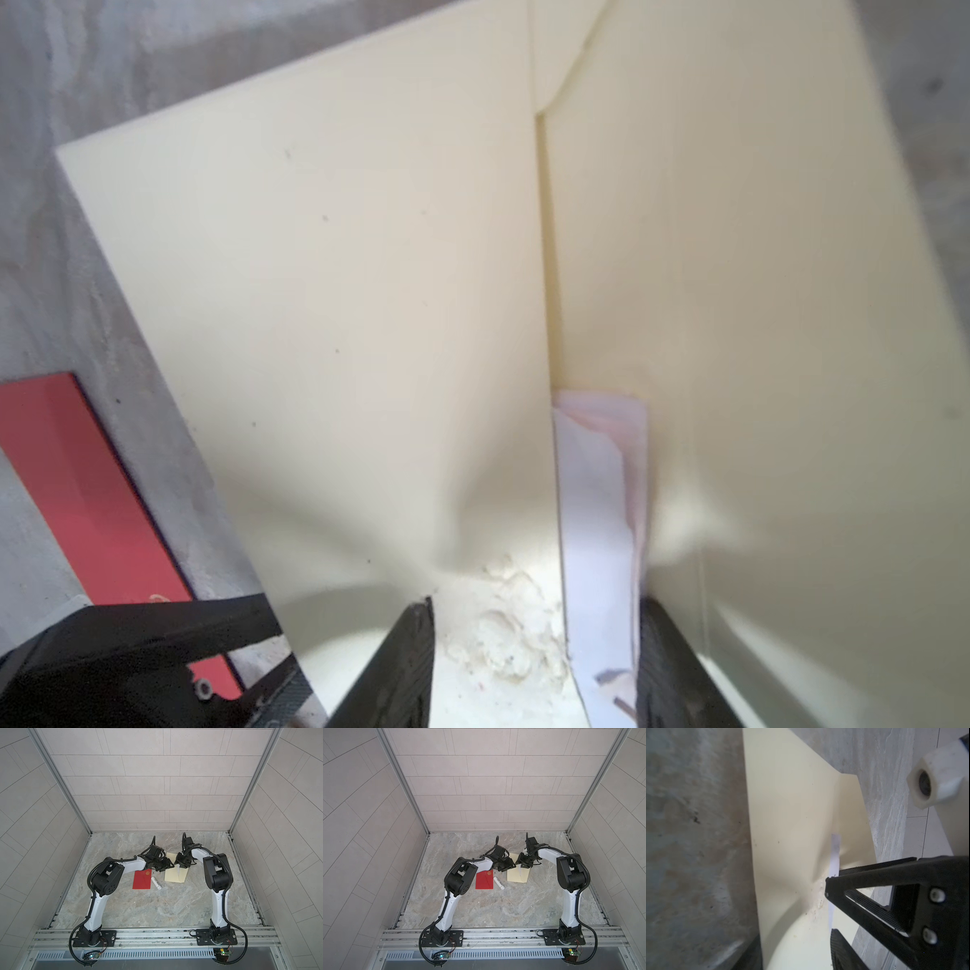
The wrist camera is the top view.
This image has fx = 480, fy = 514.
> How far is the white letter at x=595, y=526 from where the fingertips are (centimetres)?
2.7 centimetres
